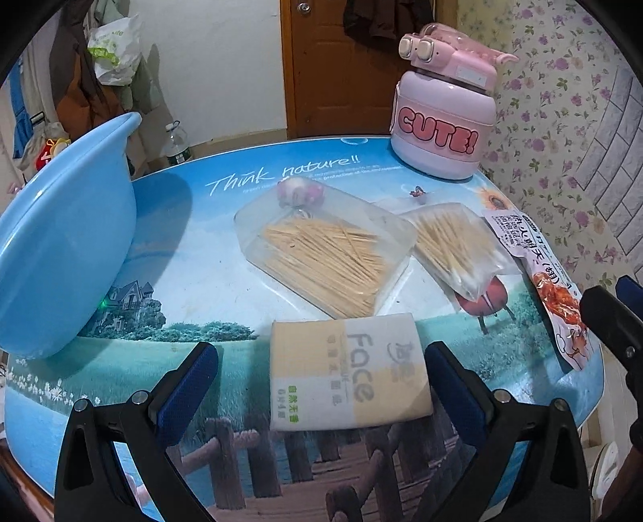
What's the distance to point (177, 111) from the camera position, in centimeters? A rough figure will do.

Point (177, 111) sits about 110 centimeters away.

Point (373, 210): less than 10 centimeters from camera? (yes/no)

No

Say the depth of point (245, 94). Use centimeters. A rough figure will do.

115 centimeters from the camera.

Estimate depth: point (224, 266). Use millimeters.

The depth is 150 millimeters.

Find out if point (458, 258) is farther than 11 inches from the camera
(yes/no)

No

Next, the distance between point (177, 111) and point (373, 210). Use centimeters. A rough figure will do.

About 161 centimeters apart.

